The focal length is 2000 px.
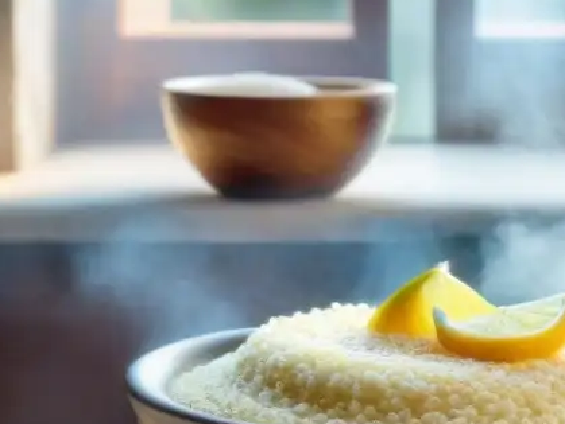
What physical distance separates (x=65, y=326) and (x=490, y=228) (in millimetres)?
593

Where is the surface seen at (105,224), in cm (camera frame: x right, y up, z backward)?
(-24, -2, -270)

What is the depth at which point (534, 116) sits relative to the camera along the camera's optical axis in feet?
11.3

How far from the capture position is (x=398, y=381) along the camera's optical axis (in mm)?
1219

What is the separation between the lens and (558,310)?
1.30m

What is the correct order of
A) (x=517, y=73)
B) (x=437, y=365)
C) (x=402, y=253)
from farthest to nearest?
(x=517, y=73) > (x=402, y=253) > (x=437, y=365)

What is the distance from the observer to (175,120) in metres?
2.80

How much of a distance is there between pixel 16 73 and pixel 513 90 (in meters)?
0.85

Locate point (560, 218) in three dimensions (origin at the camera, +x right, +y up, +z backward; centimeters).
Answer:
(37, -1, -268)

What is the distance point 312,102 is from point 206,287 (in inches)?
11.3

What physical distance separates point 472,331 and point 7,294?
61.1 inches

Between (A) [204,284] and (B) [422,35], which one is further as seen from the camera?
(B) [422,35]

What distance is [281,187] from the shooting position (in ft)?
9.03

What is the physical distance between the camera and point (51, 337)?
2.75 meters

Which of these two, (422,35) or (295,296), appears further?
(422,35)

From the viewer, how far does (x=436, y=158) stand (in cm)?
328

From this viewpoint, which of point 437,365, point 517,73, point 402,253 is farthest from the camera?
point 517,73

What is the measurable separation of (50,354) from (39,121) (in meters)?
0.65

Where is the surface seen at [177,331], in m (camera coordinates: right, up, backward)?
(-0.14, -0.16, -2.73)

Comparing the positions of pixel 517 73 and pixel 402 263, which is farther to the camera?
pixel 517 73

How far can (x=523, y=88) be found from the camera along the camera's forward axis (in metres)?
3.42

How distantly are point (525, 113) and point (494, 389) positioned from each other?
225cm

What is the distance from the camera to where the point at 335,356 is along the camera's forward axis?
127cm
